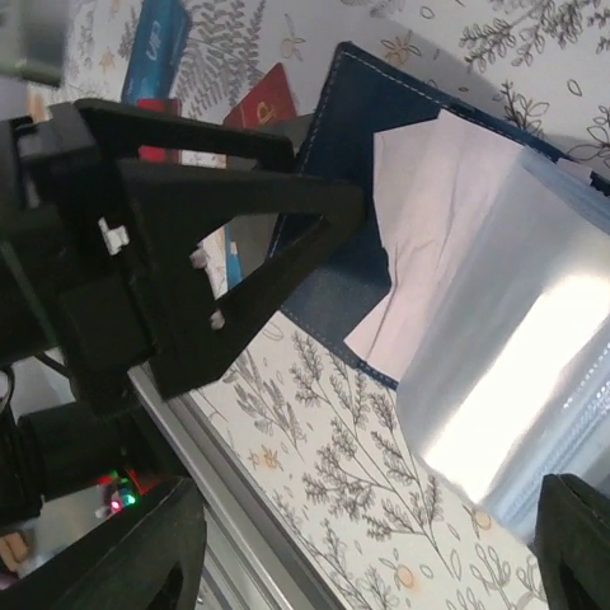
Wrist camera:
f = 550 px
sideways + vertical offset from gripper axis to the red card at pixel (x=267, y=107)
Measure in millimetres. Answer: left 51, then up 49
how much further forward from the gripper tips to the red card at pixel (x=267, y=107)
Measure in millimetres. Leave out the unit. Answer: 188
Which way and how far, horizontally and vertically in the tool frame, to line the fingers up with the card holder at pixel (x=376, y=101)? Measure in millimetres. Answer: left 2, then up 57
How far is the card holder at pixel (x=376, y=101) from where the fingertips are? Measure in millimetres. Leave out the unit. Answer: 131
